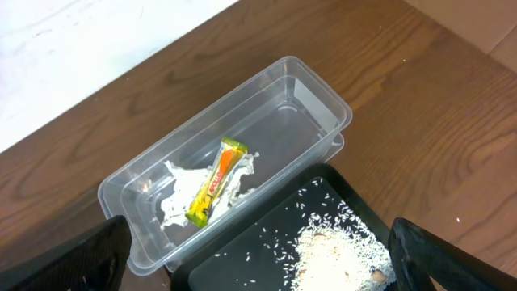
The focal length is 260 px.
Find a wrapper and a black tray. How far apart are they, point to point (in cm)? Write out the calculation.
Wrapper: pixel (215, 182), depth ≈ 38.8 cm
Black tray: pixel (266, 234), depth ≈ 37.8 cm
Difference in the image plane ≈ 10.6 cm
Depth difference = 38.8 - 37.8 = 1.0 cm
Distance = √(difference in the image plane² + depth difference²) = √(10.6² + 1.0²) = 10.6 cm
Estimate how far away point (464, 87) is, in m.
0.43
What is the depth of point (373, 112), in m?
0.44
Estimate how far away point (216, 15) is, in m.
0.56
